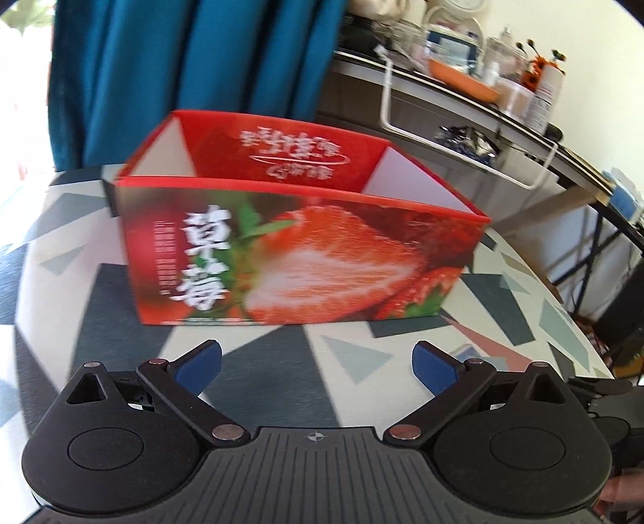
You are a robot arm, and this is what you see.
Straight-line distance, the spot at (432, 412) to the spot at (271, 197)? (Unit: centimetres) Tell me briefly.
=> Just about 14.9 centimeters.
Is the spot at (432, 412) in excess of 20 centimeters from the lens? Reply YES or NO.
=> NO
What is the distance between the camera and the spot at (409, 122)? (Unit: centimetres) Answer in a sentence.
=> It's about 59.5 centimeters away.
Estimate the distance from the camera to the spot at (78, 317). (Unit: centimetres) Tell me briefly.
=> Depth: 20.0 centimeters.
